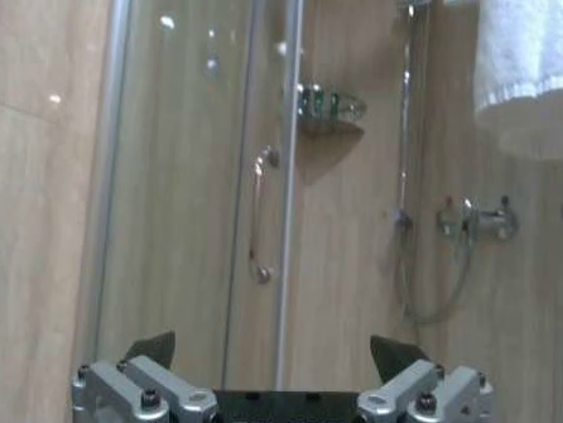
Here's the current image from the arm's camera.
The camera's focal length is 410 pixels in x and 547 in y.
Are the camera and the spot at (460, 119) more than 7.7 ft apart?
no
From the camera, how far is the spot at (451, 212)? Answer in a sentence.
The spot at (451, 212) sits about 4.1 ft away.
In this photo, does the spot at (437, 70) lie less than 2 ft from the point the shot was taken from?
no
